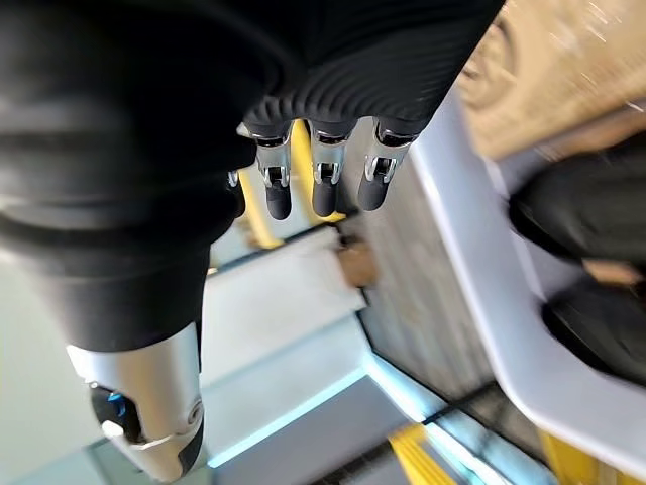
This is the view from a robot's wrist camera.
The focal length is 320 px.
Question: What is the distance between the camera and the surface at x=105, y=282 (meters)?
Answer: 0.053 m

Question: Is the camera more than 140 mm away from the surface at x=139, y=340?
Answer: no

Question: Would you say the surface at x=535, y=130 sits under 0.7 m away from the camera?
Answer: yes

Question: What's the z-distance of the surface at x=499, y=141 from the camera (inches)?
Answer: 12.2 in

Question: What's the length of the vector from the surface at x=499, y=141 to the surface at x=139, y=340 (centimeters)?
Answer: 35.3 cm

